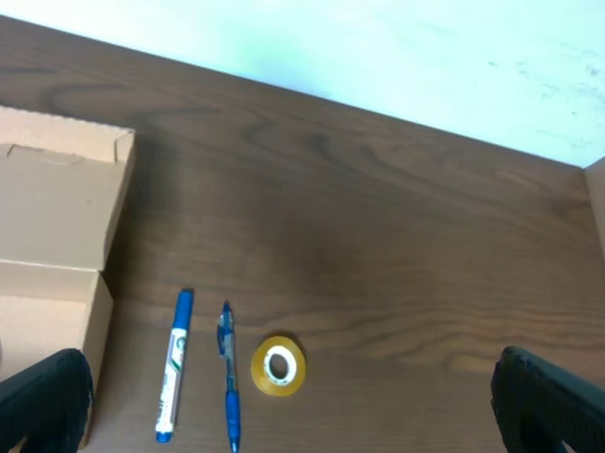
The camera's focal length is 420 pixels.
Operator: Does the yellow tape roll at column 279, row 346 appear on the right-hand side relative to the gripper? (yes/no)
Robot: No
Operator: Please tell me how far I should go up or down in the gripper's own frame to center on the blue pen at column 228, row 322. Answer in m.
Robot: 0.199 meters down
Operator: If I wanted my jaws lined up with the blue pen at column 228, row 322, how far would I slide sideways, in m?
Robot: 0.065 meters left
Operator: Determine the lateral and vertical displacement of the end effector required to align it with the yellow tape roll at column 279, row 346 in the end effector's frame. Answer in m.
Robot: 0.011 meters left; 0.217 meters down
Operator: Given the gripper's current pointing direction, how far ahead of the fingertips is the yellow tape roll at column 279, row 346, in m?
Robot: About 0.269 meters
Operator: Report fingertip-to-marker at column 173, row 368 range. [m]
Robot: About 0.337 meters
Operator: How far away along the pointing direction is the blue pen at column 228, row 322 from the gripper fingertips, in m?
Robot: About 0.286 meters
